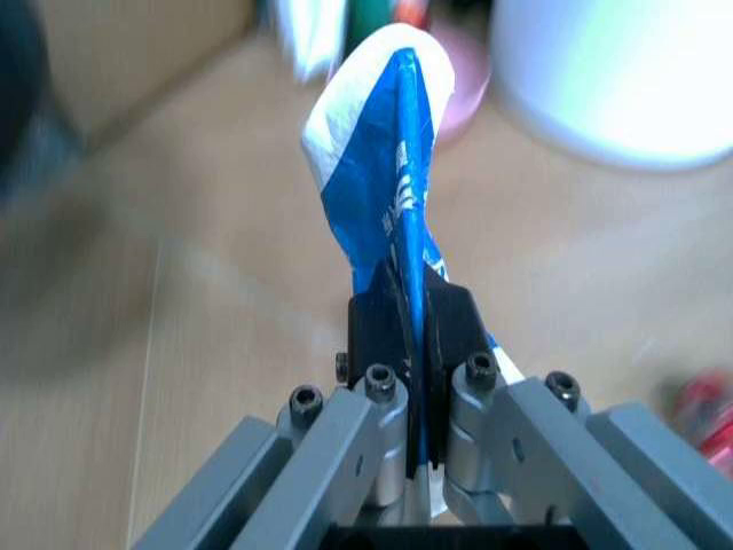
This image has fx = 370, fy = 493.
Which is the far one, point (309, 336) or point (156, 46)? point (156, 46)
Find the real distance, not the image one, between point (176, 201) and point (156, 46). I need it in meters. about 0.197 m
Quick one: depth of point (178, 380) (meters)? about 0.363 m
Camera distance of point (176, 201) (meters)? about 0.503 m
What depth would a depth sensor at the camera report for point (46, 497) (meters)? about 0.306 m
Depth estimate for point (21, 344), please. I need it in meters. about 0.387 m
